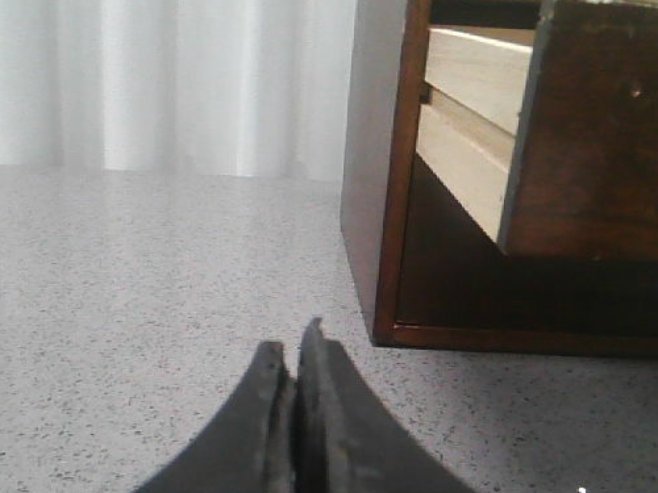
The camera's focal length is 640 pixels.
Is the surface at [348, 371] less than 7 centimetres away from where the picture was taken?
no
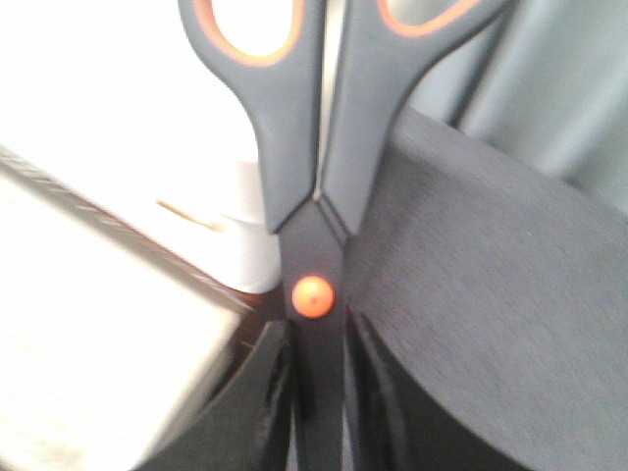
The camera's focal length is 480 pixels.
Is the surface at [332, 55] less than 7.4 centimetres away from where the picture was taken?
no
